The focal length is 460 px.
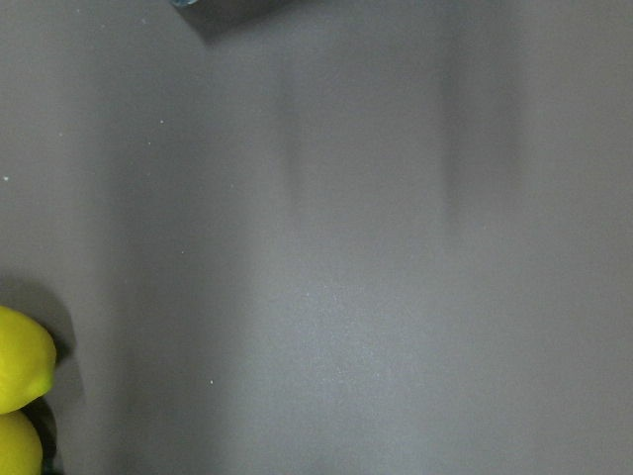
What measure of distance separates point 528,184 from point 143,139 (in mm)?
250

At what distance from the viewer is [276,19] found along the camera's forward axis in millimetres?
285

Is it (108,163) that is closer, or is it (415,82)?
(415,82)

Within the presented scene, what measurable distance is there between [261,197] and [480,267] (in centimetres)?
15.0

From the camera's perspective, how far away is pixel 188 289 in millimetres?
317

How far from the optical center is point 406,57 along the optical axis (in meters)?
0.28

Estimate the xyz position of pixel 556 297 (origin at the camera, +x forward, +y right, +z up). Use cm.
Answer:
(29.6, 15.5, -4.0)

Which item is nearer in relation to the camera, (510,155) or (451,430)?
(510,155)

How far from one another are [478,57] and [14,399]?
14.00 inches

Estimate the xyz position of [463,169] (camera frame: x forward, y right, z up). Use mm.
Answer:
(289, 92, 42)

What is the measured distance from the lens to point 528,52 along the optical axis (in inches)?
10.83

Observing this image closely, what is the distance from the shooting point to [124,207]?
1.023ft

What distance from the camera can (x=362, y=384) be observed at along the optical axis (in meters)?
0.32

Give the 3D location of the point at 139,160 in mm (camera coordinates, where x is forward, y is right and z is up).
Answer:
(306, -119, 50)

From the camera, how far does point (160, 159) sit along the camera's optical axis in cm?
30.5

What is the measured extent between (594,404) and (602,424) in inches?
0.61

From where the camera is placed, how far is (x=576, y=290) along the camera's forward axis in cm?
29.4

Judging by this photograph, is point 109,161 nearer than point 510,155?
No

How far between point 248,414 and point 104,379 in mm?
109

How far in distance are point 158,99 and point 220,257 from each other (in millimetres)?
111

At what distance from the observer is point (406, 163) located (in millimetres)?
291
